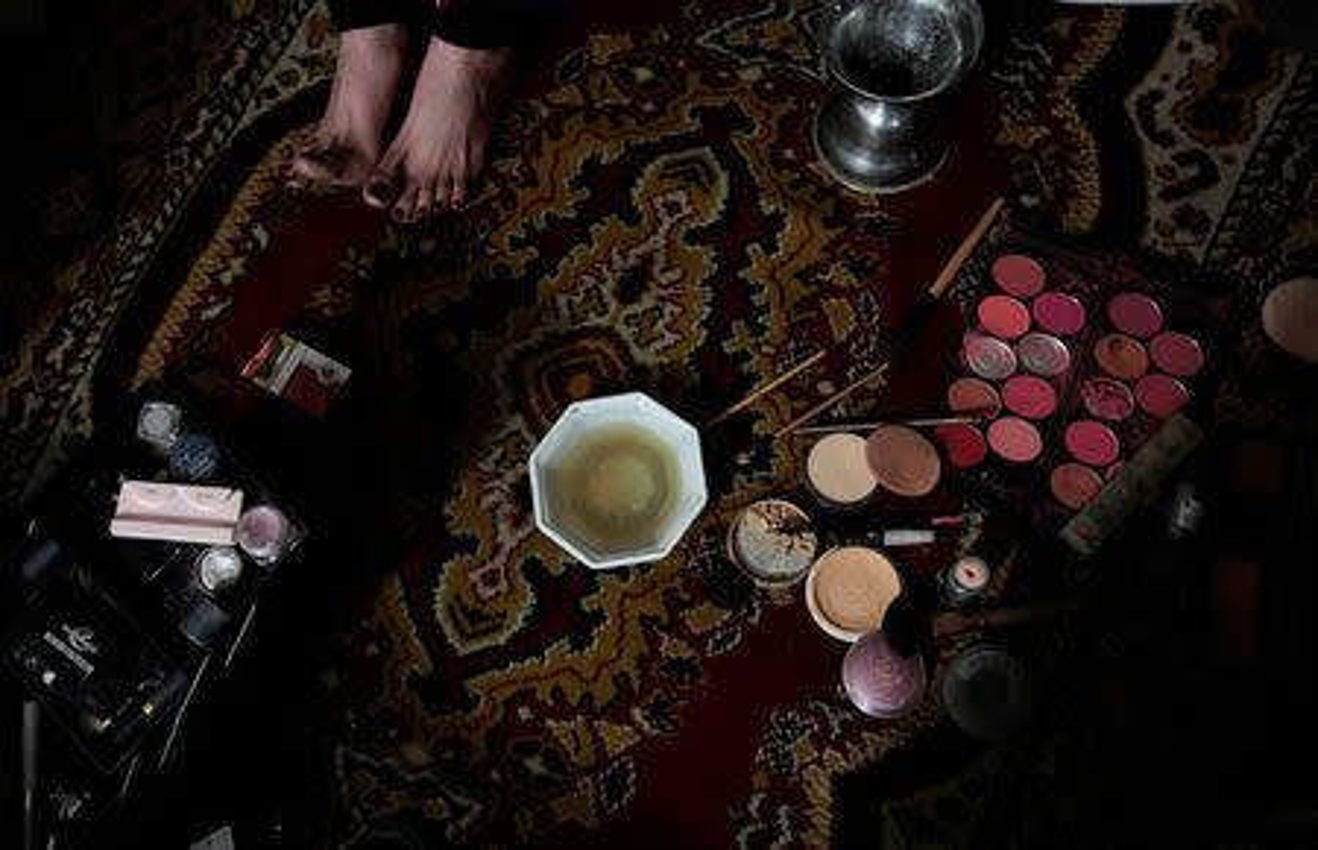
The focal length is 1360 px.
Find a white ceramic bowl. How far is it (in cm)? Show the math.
Location: (607, 417)
Edges: (531, 496), (698, 452)
Apparent size = sqrt((698 - 531)^2 + (496 - 452)^2) = 173 px
True size: about 13.1 cm
Distance = focal length * true size / apparent size = 1360 * 13.1 / 173 = 103.0 cm
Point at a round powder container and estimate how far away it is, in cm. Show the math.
Location: (850, 590)
Edges: (821, 625), (883, 555)
Apparent size = sqrt((883 - 821)^2 + (625 - 555)^2) = 94 px
True size: about 7.1 cm
Distance = focal length * true size / apparent size = 1360 * 7.1 / 94 = 102.7 cm
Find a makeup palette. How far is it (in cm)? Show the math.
Location: (1067, 367)
Edges: (976, 485), (1140, 271)
Apparent size = sqrt((1140 - 976)^2 + (485 - 271)^2) = 270 px
True size: about 21.0 cm
Distance = focal length * true size / apparent size = 1360 * 21.0 / 270 = 105.8 cm
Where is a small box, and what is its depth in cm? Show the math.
Location: (297, 373)
Edges: (253, 356), (338, 391)
Apparent size = sqrt((338 - 253)^2 + (391 - 356)^2) = 92 px
True size: about 7.5 cm
Distance = focal length * true size / apparent size = 1360 * 7.5 / 92 = 110.9 cm
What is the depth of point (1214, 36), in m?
1.199
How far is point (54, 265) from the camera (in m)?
1.188
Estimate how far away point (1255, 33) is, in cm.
119.5
